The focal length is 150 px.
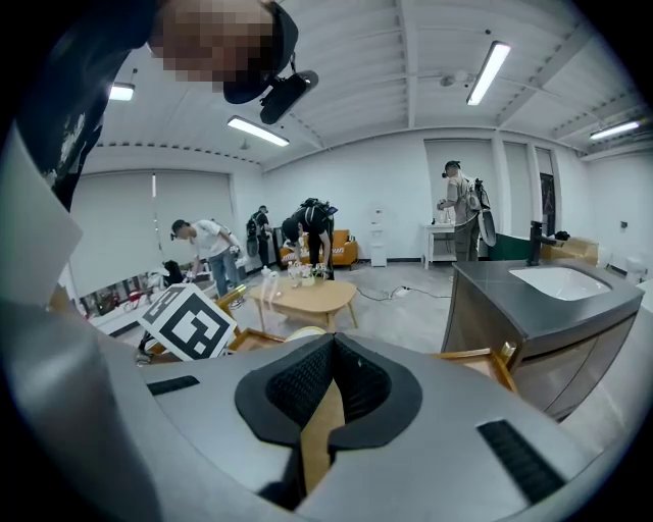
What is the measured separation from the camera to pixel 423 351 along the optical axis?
96.1 centimetres

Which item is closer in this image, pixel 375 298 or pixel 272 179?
pixel 375 298

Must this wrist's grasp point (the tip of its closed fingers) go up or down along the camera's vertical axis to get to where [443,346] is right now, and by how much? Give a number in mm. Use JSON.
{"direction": "down", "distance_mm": 397}

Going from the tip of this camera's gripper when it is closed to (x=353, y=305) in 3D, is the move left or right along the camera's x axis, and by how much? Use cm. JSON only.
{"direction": "right", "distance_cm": 21.9}

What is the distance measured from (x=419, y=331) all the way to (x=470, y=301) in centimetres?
95.1

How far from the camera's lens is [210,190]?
106.23 inches

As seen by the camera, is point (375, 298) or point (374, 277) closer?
point (375, 298)

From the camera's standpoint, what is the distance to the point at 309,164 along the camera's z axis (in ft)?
10.793

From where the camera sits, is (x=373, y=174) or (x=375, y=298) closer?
(x=375, y=298)

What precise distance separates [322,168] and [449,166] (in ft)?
8.489

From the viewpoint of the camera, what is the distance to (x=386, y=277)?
242.2 cm

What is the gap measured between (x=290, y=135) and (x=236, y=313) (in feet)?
10.853

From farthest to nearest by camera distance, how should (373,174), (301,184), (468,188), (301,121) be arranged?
1. (301,184)
2. (373,174)
3. (301,121)
4. (468,188)

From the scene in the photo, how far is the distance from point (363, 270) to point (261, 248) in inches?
94.91

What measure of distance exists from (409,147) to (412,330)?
10.397 ft

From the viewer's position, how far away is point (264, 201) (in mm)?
3927

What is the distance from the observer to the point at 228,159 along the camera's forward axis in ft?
9.217

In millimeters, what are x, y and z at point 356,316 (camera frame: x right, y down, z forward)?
(219, 593, 1526)

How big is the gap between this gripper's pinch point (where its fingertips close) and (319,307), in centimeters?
89.8

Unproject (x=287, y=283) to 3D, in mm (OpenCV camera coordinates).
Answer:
(-456, 237, 1418)

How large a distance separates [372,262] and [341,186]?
5.824 feet

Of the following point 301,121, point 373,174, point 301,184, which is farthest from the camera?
point 301,184

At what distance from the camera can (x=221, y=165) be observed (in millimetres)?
2716

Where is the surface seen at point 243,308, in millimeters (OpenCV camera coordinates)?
(-1292, 695, 1929)

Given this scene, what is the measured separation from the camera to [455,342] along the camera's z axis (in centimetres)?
49.7

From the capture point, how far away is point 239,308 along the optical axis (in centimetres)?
192.8

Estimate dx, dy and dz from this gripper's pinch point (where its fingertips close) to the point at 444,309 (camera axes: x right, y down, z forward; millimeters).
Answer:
(1145, 474, 1271)
